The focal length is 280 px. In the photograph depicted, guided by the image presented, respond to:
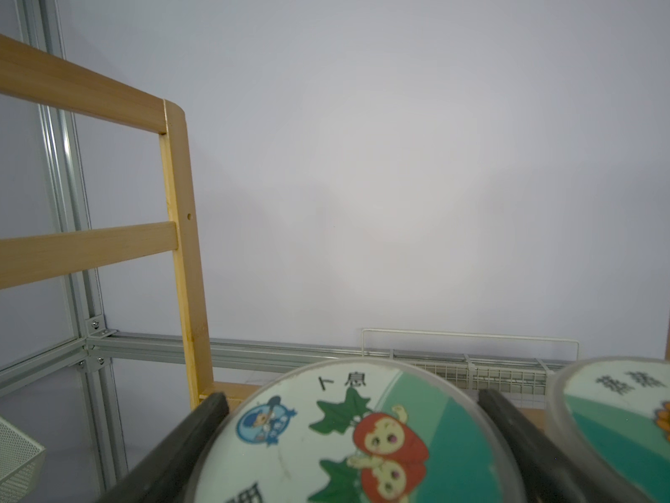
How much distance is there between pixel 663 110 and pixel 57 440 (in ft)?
3.123

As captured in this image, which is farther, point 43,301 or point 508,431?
point 43,301

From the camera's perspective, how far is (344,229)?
0.393 m

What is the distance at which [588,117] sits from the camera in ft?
0.986

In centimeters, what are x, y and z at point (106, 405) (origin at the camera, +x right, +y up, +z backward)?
(-41.3, -26.0, -54.4)

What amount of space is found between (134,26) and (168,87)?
3.72 inches

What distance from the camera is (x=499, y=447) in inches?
2.76

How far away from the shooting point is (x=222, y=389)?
0.240 m

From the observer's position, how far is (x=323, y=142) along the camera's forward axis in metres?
0.380

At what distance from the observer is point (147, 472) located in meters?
0.067

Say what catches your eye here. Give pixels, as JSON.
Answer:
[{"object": "seed container", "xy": [336, 443]}]

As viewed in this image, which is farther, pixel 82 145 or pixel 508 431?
pixel 82 145

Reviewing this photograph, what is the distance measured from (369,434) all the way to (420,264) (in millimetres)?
322

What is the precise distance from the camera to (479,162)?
335 mm

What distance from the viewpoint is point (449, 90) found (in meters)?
0.331

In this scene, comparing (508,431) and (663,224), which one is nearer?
(508,431)

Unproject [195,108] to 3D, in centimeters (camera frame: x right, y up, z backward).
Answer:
(-20.2, 19.4, -42.0)
